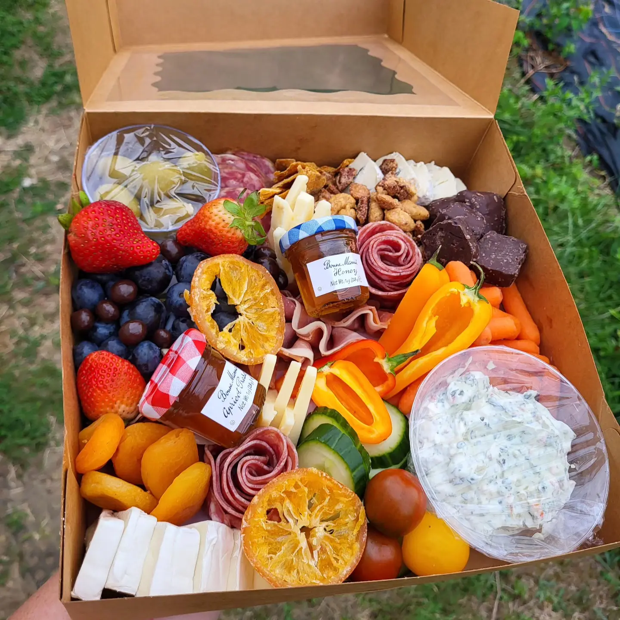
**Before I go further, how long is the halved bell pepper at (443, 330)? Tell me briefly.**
Around 3.1 inches long.

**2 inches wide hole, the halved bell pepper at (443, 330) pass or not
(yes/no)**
yes

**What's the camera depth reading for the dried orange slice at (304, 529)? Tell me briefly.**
13.2 inches or so.

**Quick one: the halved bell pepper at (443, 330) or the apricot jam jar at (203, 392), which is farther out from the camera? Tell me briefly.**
The halved bell pepper.

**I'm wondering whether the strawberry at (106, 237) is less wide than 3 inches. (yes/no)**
yes

